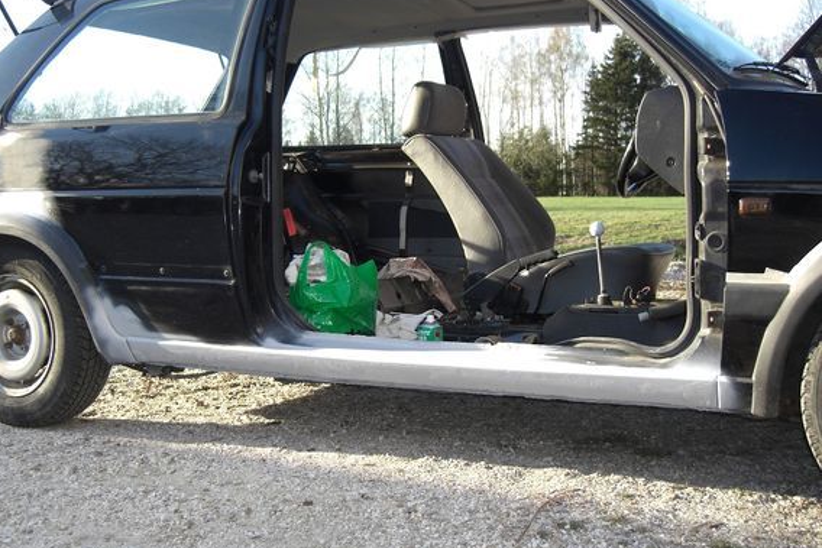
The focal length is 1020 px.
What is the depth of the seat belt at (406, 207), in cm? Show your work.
Edges: (409, 168), (401, 256)
Physical size ~ 34.7 cm
Size in the image = sqrt((409 - 401)**2 + (256 - 168)**2) = 88 px
Distance = focal length * physical size / size in the image = 1020 * 34.7 / 88 = 402.2 cm
